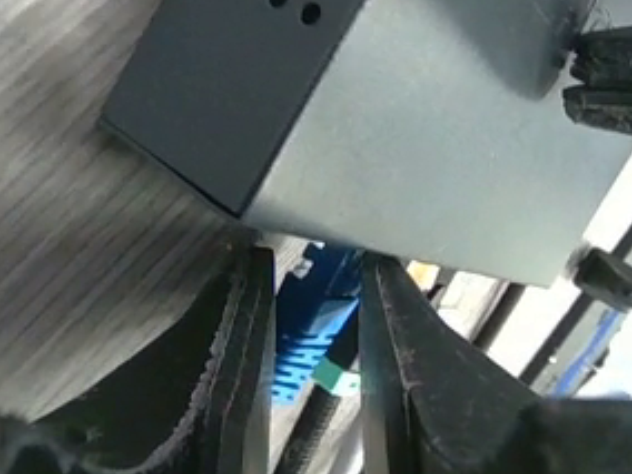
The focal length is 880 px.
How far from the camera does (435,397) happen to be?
0.276 ft

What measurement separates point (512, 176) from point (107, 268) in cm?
7.6

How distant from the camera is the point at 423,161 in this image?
0.125 meters

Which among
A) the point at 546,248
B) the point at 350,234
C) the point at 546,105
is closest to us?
the point at 350,234

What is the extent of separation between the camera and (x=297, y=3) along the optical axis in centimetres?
9.5

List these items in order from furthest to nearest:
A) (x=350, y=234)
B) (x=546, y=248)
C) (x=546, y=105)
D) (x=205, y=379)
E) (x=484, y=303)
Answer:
(x=484, y=303) > (x=546, y=248) > (x=546, y=105) > (x=350, y=234) > (x=205, y=379)

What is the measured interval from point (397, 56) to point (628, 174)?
279mm

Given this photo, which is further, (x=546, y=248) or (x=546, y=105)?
(x=546, y=248)

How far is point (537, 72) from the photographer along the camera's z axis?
0.142 m

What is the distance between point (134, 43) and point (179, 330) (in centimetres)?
3.5

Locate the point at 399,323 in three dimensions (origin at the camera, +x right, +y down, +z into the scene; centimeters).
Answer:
(1.0, 1.0, 10.6)

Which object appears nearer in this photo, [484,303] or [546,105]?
[546,105]

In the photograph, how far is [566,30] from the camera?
0.143m

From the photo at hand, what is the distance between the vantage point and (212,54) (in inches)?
3.90

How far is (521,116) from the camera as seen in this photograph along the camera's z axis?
0.484ft

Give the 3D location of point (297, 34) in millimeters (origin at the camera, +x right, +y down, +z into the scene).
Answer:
(-2, -22, 95)

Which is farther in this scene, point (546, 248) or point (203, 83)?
point (546, 248)

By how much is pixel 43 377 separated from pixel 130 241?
23 millimetres

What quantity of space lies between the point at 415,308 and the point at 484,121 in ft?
0.127

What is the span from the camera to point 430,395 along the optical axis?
0.085m

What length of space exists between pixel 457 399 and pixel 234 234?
7.0cm

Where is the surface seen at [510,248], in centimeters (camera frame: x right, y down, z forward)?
(4.1, 0.2, 18.5)

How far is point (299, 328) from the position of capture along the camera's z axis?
146 millimetres
